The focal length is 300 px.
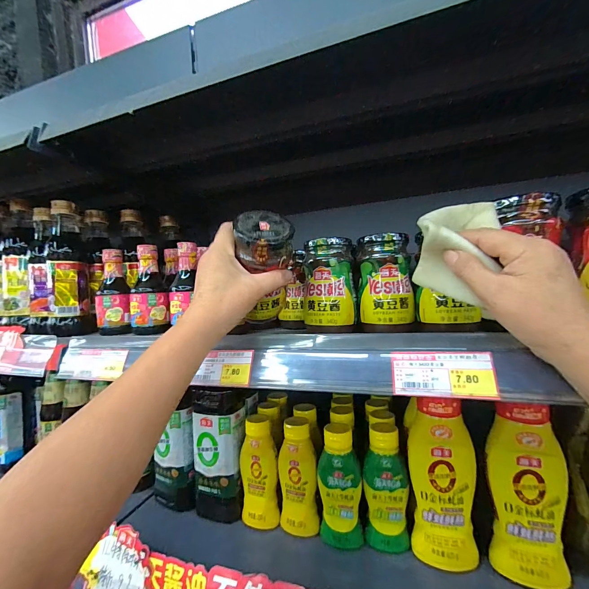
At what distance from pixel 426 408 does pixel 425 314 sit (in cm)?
12.9

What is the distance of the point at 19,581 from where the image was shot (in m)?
0.163

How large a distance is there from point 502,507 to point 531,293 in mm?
321

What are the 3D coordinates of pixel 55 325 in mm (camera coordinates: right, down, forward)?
(-425, 55, 541)

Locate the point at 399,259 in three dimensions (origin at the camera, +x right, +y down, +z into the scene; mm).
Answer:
(126, -42, 366)

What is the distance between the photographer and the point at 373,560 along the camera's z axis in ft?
1.327

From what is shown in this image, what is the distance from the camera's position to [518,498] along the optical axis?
0.361 m

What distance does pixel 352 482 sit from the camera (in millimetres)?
423

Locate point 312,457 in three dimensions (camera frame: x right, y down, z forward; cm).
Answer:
(2.6, 24.3, 45.3)

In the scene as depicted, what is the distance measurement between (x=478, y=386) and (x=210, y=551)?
19.01 inches

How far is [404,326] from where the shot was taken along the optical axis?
376mm

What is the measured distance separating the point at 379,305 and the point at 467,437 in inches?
8.24

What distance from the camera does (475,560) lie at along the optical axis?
386 mm

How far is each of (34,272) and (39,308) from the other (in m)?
0.067

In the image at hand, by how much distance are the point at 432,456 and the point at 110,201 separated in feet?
2.517

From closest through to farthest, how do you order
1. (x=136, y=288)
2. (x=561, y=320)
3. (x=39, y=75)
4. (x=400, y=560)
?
(x=561, y=320) < (x=400, y=560) < (x=136, y=288) < (x=39, y=75)

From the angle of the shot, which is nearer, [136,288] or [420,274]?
[420,274]

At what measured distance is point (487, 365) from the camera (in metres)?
0.249

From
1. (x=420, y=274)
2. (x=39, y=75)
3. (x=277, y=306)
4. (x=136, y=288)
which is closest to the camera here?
(x=420, y=274)

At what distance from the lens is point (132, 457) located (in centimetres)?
22.1

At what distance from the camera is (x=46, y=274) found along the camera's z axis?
554 mm

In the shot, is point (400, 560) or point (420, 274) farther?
point (400, 560)

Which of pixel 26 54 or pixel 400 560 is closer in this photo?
pixel 400 560
